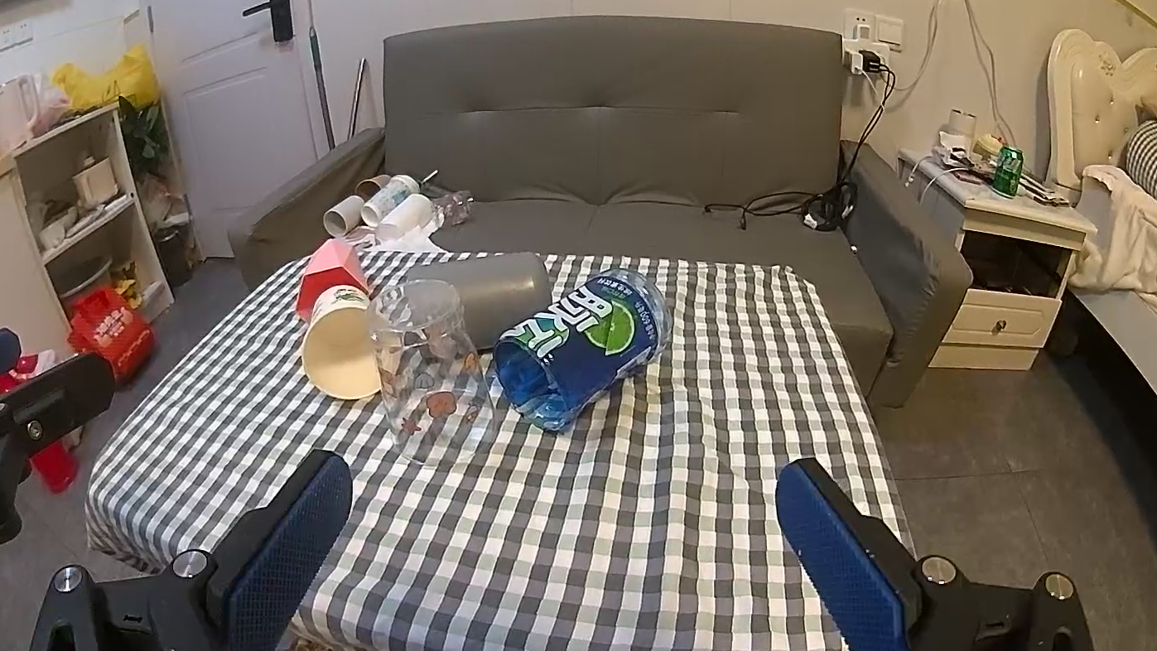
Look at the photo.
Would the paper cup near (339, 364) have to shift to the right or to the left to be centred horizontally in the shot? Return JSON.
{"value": "right"}
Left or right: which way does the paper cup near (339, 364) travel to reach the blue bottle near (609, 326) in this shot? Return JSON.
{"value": "right"}
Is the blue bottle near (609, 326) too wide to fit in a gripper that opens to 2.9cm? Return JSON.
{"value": true}
